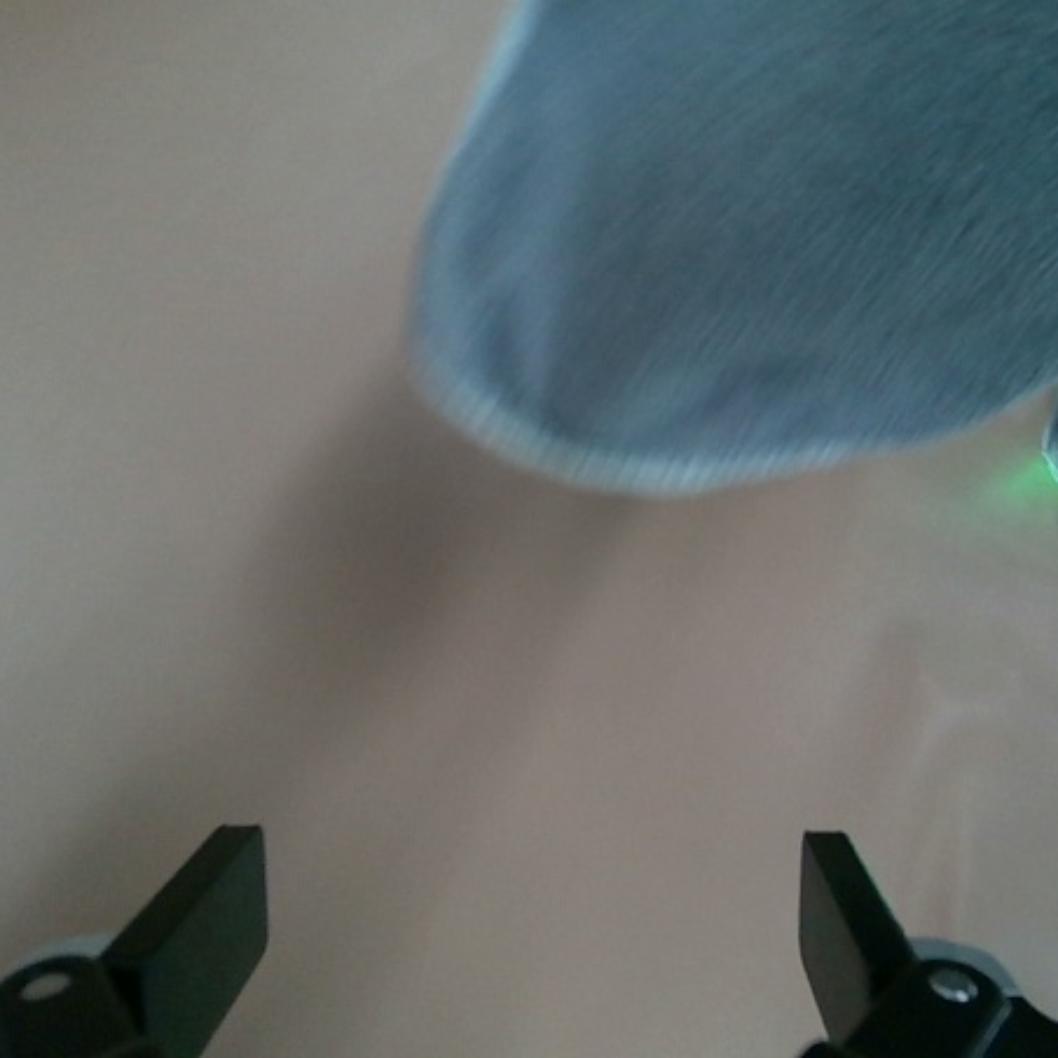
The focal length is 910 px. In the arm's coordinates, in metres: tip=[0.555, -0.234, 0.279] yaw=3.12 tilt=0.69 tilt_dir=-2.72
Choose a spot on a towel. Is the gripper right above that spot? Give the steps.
Towel: at (792, 202)
Spot straight below the gripper: (179, 757)
Error right in the picture ≈ 0.084 m
Error up in the picture ≈ 0.155 m
Picture right, in the arm's axes = (cos(yaw), sin(yaw)) = (cos(3.12), sin(3.12)) = (-1.000, 0.022)
Picture up, in the arm's axes = (-sin(yaw), cos(yaw)) = (-0.022, -1.000)
Move = error right · picture right + error up · picture up = 0.084 · (-1.000, 0.022) + 0.155 · (-0.022, -1.000) = (-0.087, -0.153) m
Goal = tip + move = (0.555, -0.234) + (-0.087, -0.153) = (0.468, -0.387) m
Distance to move = √((-0.087)² + (-0.153)²) = 0.176 m
Lined up (within 0.02 m)? 0.176 ≥ 0.02, so no
